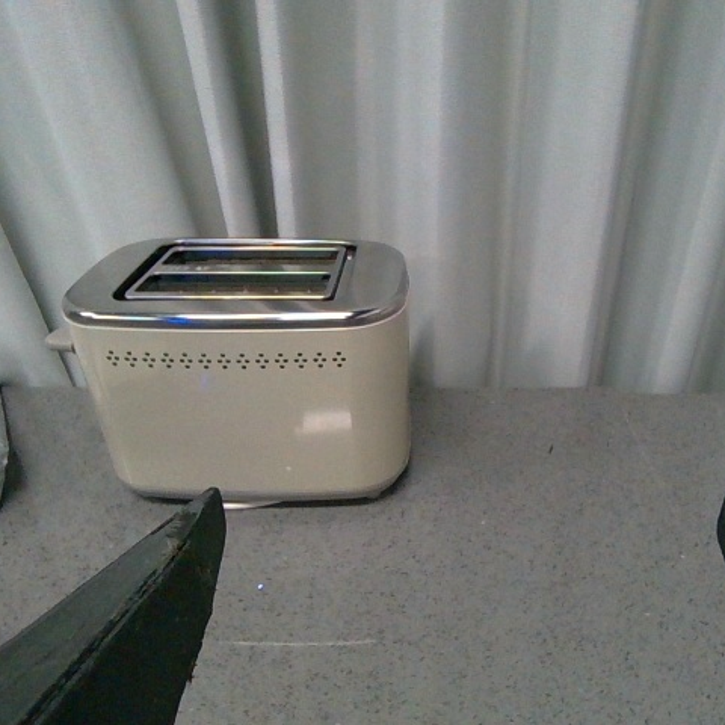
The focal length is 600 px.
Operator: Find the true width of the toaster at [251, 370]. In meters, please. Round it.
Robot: 0.24 m
